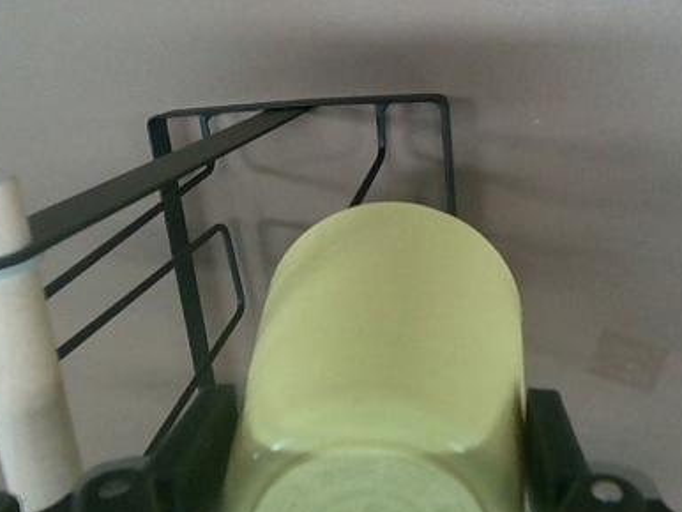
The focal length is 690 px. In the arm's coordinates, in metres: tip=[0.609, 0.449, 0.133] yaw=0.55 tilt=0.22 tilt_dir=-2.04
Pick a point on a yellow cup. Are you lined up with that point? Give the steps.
Yellow cup: pixel (377, 477)
Spot straight below the gripper: (385, 419)
Error right in the image ≈ 0.009 m
Error up in the image ≈ 0.017 m (as if seen from straight overhead; perspective puts the point's pixel below the landing spot)
Image right, in the arm's axes = (cos(yaw), sin(yaw)) = (cos(0.55), sin(0.55)) = (0.853, 0.523)
Image up, in the arm's axes = (-sin(yaw), cos(yaw)) = (-0.523, 0.853)
Move = error right * image right + error up * image up = 0.009 * (0.853, 0.523) + 0.017 * (-0.523, 0.853) = (-0.001, 0.019) m
Target = tip + move = (0.609, 0.449) + (-0.001, 0.019) = (0.608, 0.468) m
Length of the move = sqrt((-0.001)^2 + 0.019^2) = 0.019 m
Lined up (within 0.02 m)? 0.019 < 0.02, so yes
